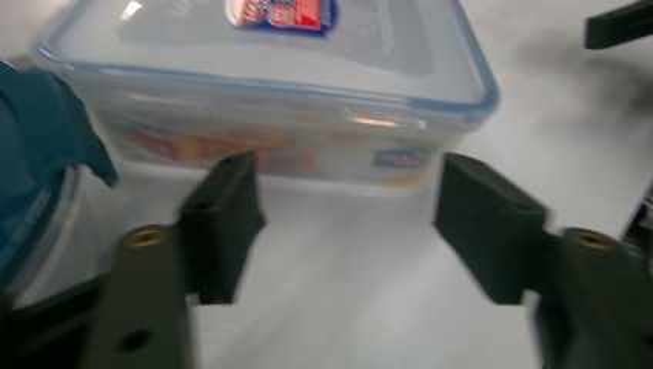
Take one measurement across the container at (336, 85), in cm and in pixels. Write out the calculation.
True size: about 17.4 cm
Edges: (76, 92), (496, 92)
Size in pixels = 496 - 76 = 420 px
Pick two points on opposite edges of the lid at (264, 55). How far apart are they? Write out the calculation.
True size: about 18.8 cm
Edges: (39, 55), (481, 55)
Size in pixels = 481 - 39 = 442 px
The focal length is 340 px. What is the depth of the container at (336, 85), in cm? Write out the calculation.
Depth = focal length * true size / size in pixels = 340 * 17.4 / 420 = 14.1 cm
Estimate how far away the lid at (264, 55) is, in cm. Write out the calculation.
Depth = focal length * true size / size in pixels = 340 * 18.8 / 442 = 14.5 cm
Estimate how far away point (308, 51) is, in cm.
14.6
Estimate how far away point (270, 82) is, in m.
0.130
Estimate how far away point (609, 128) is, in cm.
25.8
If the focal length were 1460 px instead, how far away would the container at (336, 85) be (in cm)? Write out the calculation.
Depth = focal length * true size / size in pixels = 1460 * 17.4 / 420 = 60.5 cm
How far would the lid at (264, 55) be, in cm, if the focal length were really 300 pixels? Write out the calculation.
Depth = focal length * true size / size in pixels = 300 * 18.8 / 442 = 12.8 cm
